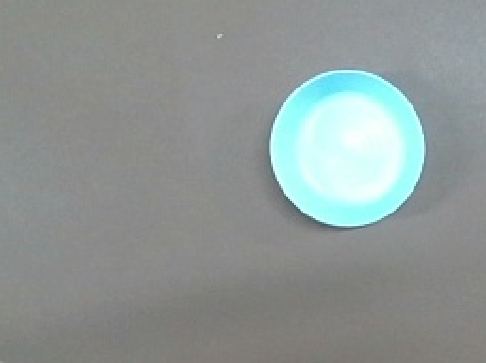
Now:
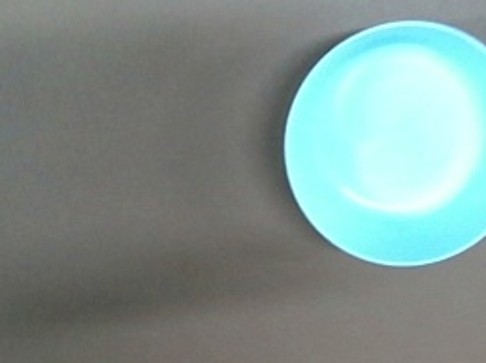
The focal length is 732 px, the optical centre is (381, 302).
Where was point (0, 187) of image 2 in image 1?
[106, 208]
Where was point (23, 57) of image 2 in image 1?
[119, 126]
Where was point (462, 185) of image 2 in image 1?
[393, 176]
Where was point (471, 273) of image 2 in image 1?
[412, 240]
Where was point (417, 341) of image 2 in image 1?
[381, 293]
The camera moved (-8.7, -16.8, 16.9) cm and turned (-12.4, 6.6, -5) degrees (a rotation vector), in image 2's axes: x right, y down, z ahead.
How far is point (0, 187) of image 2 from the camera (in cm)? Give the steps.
Same point in image 1: (106, 208)
Lens distortion: small
Corrected for the turn = (106, 208) rotated by (12.4, -6.6, 5) degrees = (3, -1)
Disparity in y = -1 - 187 = -188 px
Pixels from centre = -1 - 302 = -303 px
Depth = (focal length * move down - pixels from centre * move ahead) / disparity = (732 * (-16.8) - (-303) * 16.9) / (-188) = (-12297.6 - (-5120.7)) / (-188) = -7176.9 / (-188) = 38.2 cm
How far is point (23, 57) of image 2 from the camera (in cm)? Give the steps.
Same point in image 1: (119, 126)
Lens distortion: small
Corrected for the turn = (119, 126) rotated by (12.4, -6.6, 5) degrees = (17, -99)
Disparity in y = -99 - 57 = -156 px
Pixels from centre = -99 - 302 = -401 px
Depth = (focal length * move down - pixels from centre * move ahead) / disparity = (732 * (-16.8) - (-401) * 16.9) / (-156) = (-12297.6 - (-6776.9)) / (-156) = -5520.7 / (-156) = 35.4 cm
